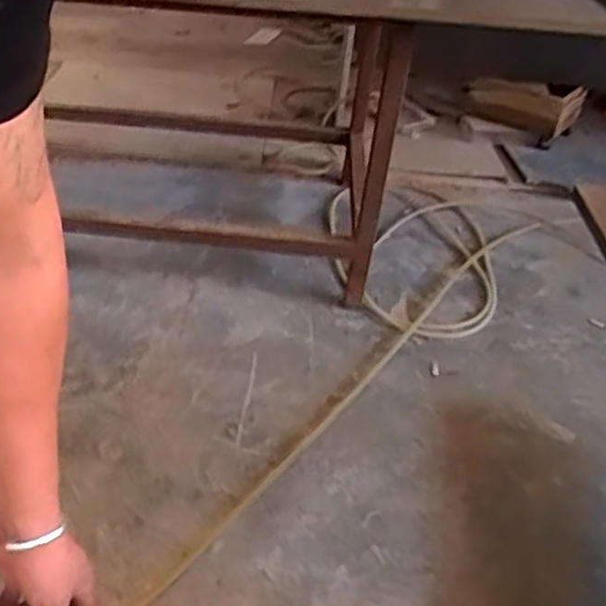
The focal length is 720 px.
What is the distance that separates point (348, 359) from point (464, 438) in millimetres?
266

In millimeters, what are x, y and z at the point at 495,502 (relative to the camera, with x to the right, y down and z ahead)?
(326, 342, 1259)

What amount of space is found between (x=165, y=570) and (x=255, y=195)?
4.121ft

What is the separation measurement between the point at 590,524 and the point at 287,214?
3.696ft

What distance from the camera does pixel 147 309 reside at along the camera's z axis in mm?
1501

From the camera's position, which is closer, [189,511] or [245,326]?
[189,511]

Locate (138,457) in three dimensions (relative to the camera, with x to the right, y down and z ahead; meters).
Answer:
(-0.281, 0.264, 1.199)

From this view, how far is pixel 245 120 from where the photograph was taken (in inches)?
91.80

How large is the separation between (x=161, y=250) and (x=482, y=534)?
93.8cm

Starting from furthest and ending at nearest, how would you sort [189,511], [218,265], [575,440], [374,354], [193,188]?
[193,188]
[218,265]
[374,354]
[575,440]
[189,511]

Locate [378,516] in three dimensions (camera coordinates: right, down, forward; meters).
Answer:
(0.120, 0.345, 1.170)

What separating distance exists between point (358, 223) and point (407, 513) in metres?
0.643

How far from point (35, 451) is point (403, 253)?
1379mm

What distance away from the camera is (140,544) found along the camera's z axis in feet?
3.459

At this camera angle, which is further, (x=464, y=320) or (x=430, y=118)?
(x=430, y=118)

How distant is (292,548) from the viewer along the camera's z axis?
1.100 meters

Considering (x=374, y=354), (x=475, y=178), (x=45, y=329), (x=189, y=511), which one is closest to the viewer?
(x=45, y=329)

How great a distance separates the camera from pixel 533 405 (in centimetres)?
139.8

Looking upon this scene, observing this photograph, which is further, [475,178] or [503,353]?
[475,178]

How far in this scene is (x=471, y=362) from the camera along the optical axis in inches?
58.72

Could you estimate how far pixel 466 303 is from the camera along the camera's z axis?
1.651 meters

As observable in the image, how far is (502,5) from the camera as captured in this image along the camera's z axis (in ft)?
4.742

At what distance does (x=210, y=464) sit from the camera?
1.209 meters
